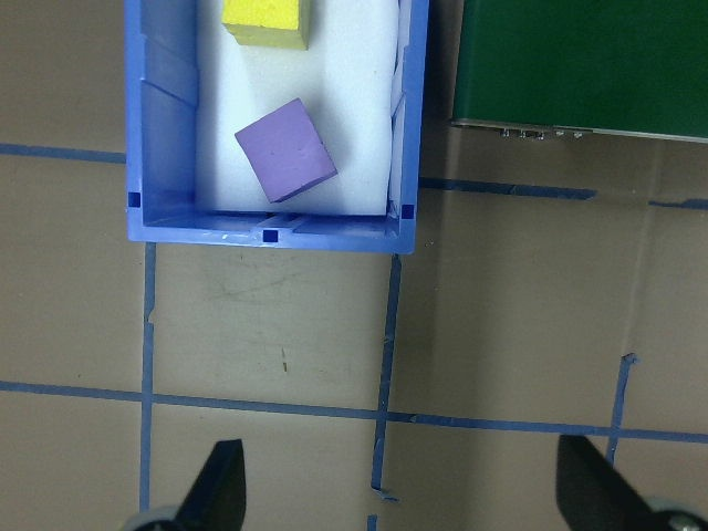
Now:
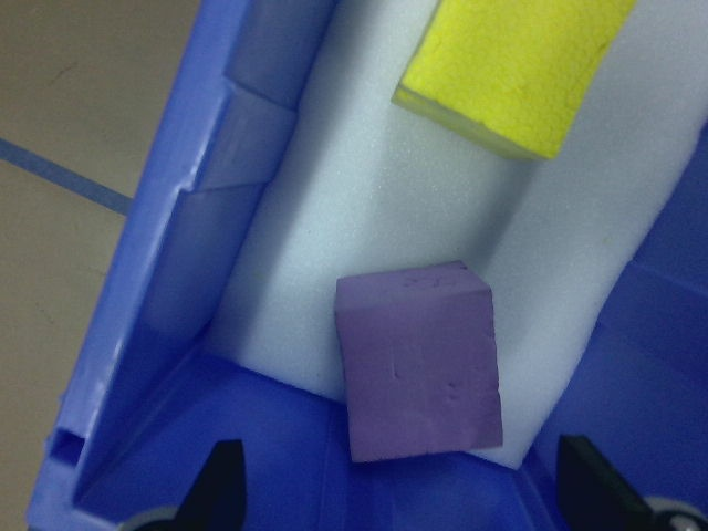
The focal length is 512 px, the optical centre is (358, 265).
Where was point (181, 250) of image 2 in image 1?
[154, 116]
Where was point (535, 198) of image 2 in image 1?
[331, 65]
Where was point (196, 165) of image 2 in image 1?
[144, 69]
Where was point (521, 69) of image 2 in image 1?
out of view
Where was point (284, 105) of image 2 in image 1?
[187, 61]
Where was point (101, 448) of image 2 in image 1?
[148, 206]
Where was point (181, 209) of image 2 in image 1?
[146, 92]
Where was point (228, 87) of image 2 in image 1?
[146, 37]
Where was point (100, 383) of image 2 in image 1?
[137, 168]
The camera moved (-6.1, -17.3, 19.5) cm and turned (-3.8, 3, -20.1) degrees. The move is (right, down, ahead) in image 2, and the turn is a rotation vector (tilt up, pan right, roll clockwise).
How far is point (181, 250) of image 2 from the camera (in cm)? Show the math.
In image 1: (154, 116)
Lens distortion: small
Corrected for the turn = (154, 116) rotated by (3.8, -3, 20.1) degrees = (190, 6)
Parallax in y = 6 − 250 = -244 px
Pixels from centre = 6 − 265 = -259 px
Depth = (focal length × move down − pixels from centre × move ahead) ÷ parallax = (512 × (-17.3) − (-259) × 19.5) ÷ (-244) = (-8857.6 − (-5050.5)) ÷ (-244) = -3807.1 ÷ (-244) = 15.6 cm
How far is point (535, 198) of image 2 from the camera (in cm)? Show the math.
In image 1: (331, 65)
Lens distortion: small
Corrected for the turn = (331, 65) rotated by (3.8, -3, 20.1) degrees = (382, 24)
Parallax in y = 24 − 198 = -174 px
Pixels from centre = 24 − 265 = -241 px
Depth = (focal length × move down − pixels from centre × move ahead) ÷ parallax = (512 × (-17.3) − (-241) × 19.5) ÷ (-174) = (-8857.6 − (-4699.5)) ÷ (-174) = -4158.1 ÷ (-174) = 23.9 cm
